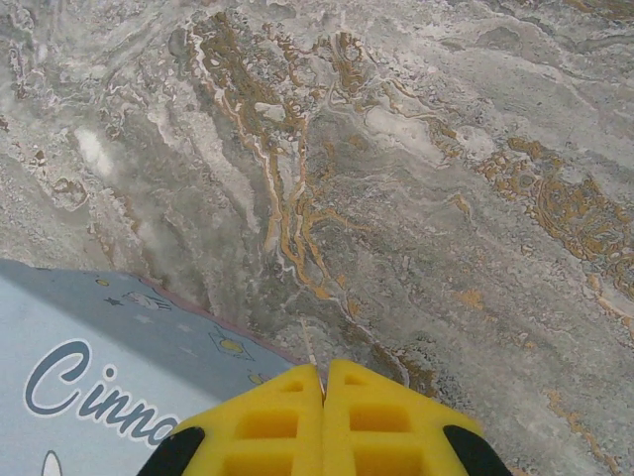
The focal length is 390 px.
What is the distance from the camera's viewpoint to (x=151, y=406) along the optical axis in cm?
9.9

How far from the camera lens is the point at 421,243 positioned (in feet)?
0.54

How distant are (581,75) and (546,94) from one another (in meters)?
0.01

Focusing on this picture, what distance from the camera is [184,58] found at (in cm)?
19.7

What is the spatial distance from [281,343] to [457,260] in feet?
0.27

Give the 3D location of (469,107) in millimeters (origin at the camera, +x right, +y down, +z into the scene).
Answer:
(65, -56, 166)

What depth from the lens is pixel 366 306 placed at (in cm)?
16.5

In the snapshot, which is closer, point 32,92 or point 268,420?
point 268,420

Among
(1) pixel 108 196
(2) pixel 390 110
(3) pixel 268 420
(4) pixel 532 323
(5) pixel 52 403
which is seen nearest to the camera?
(3) pixel 268 420

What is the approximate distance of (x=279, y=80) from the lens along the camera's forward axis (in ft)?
0.61

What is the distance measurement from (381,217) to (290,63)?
87mm

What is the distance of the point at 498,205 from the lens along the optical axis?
0.522ft

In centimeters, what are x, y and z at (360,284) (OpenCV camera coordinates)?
(1.8, 2.0, 16.6)

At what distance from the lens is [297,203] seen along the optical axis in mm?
176

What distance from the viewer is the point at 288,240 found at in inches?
6.88

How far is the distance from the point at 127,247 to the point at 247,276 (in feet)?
0.21

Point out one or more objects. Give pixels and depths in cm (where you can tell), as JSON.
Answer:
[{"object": "tabletop", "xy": [446, 198], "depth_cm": 16.3}, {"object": "key", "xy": [312, 358]}]
